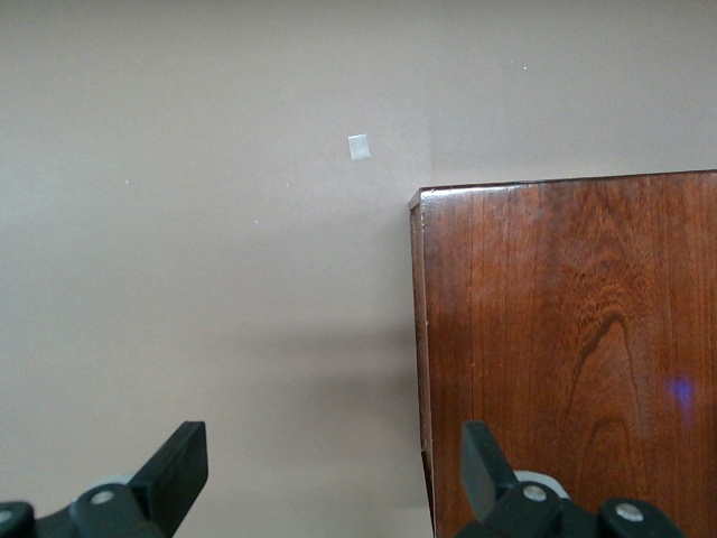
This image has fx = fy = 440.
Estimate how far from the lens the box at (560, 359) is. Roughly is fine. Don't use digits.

Three hundred sixty-two millimetres

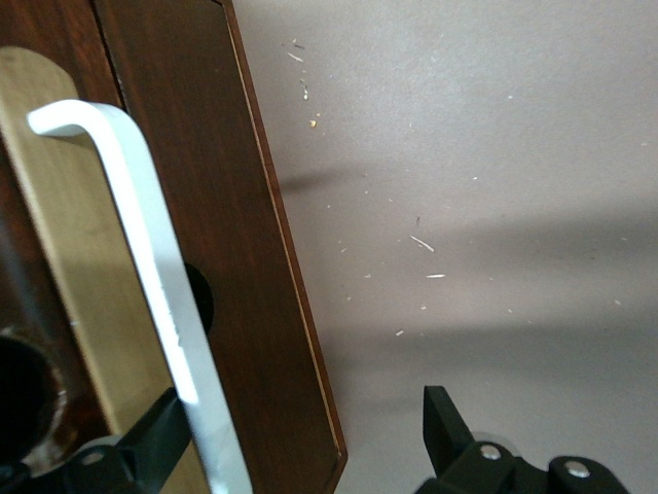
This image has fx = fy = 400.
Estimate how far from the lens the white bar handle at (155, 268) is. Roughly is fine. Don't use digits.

One hundred twenty-five millimetres

